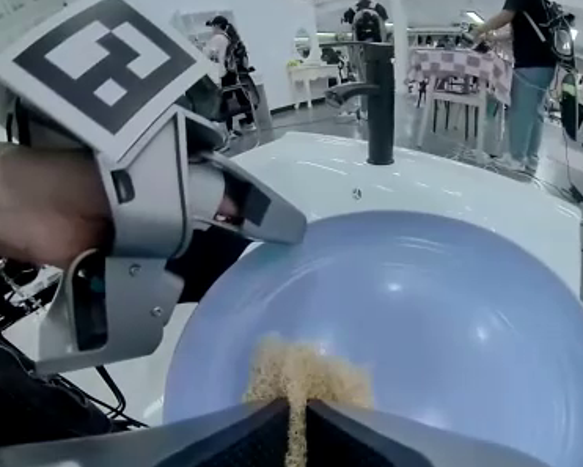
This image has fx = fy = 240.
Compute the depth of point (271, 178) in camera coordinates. Seen from the camera, point (271, 178) lies at a depth of 474mm.
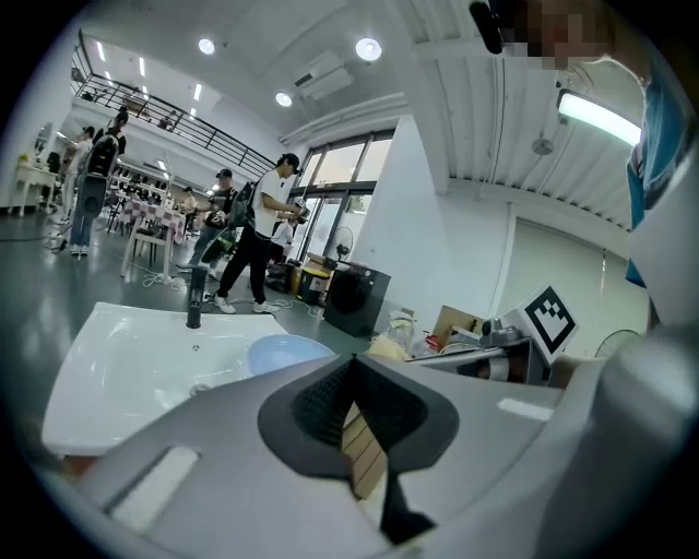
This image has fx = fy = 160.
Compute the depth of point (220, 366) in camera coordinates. Seen from the camera, point (220, 366) lies at a depth of 351mm.
